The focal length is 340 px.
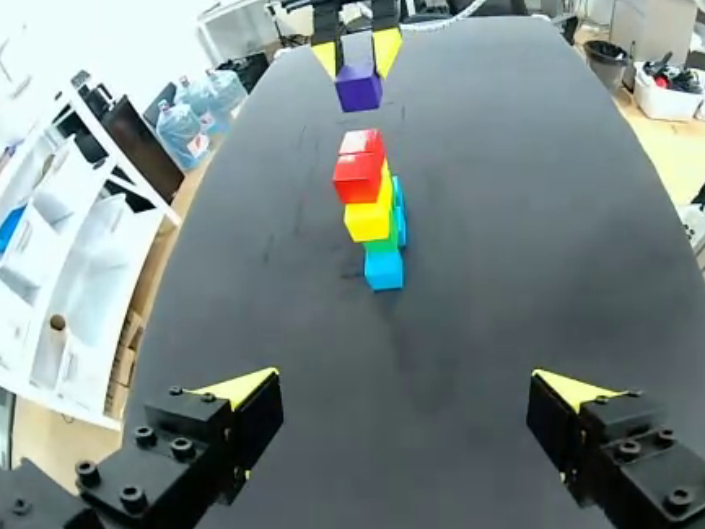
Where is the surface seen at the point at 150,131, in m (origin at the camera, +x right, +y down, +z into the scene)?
(-1.253, -0.771, 1.702)

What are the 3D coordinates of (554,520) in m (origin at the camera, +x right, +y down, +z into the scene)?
(0.148, 0.208, 0.179)

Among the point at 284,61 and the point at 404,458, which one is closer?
the point at 404,458

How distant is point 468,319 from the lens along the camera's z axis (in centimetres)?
29.3

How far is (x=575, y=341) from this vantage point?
0.249 meters

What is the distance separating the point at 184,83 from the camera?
1.936 m

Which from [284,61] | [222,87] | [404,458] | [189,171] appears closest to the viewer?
[404,458]

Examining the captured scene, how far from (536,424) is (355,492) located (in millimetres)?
218

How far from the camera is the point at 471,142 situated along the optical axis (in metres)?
0.405

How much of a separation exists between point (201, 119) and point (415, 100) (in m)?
1.949

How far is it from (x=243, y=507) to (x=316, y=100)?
2.005ft

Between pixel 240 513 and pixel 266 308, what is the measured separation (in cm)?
22.2

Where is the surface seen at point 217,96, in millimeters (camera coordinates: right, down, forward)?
(-886, -1026, 1857)

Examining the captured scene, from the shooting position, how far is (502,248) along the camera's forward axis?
31.8 cm

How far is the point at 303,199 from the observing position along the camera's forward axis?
0.435 metres

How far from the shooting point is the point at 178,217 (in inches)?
70.37

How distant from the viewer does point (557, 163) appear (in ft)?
1.145

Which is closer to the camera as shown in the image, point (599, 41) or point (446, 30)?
point (446, 30)

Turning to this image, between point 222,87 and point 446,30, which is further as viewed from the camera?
point 222,87

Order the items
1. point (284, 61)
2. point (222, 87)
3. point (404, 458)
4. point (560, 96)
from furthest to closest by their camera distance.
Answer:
point (222, 87)
point (284, 61)
point (560, 96)
point (404, 458)

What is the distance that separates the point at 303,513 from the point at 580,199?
1.400ft

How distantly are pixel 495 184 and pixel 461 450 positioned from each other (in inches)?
11.16

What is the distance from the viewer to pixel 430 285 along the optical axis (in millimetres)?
322
